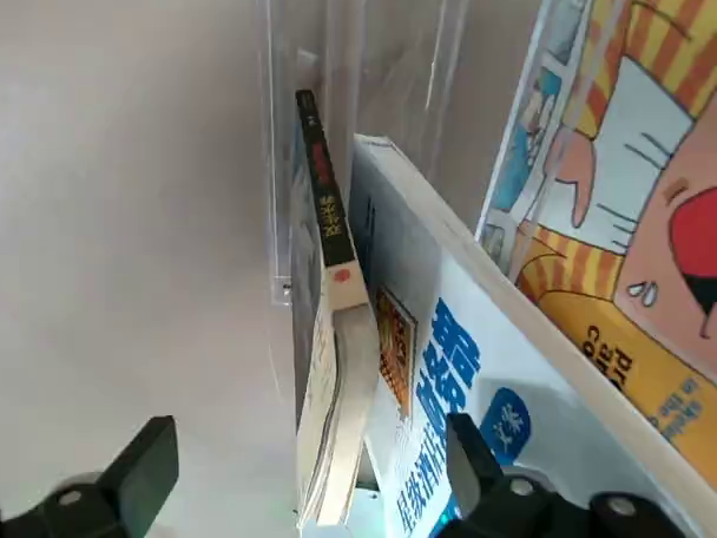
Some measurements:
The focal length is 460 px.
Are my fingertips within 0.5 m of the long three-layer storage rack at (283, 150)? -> yes
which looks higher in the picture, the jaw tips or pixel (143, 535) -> the jaw tips
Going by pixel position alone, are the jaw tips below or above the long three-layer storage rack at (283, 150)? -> below
